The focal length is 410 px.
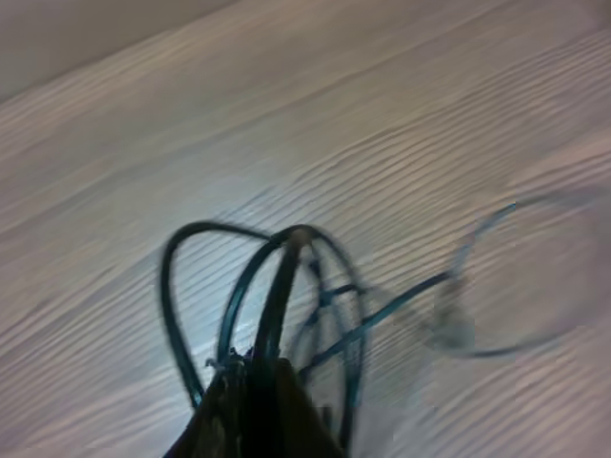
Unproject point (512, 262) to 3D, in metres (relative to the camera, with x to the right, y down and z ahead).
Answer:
(0.223, 0.037, 0.469)

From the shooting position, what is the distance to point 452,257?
46.5 centimetres

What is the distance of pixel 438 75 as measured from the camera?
0.53 m

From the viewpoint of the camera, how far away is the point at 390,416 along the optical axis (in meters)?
0.42

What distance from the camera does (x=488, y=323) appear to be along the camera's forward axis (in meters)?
0.45

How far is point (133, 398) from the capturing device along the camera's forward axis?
0.40 m

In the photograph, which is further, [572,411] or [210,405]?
[572,411]

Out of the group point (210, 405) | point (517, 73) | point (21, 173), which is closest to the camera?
point (210, 405)

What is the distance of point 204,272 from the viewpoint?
17.20 inches

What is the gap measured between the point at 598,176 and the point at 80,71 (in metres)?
0.63

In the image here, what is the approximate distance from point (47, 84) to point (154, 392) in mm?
390

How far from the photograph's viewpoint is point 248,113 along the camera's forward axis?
1.608ft

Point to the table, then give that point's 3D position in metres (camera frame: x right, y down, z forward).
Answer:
[55,191], at (-0.286, -0.043, 0.446)

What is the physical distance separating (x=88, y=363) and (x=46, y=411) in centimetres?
6.0

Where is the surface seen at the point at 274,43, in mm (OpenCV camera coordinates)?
(-40, -235, 519)

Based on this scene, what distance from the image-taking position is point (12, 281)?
1.365ft

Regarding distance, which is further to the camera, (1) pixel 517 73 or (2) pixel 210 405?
(1) pixel 517 73

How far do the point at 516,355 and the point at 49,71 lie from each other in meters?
0.62
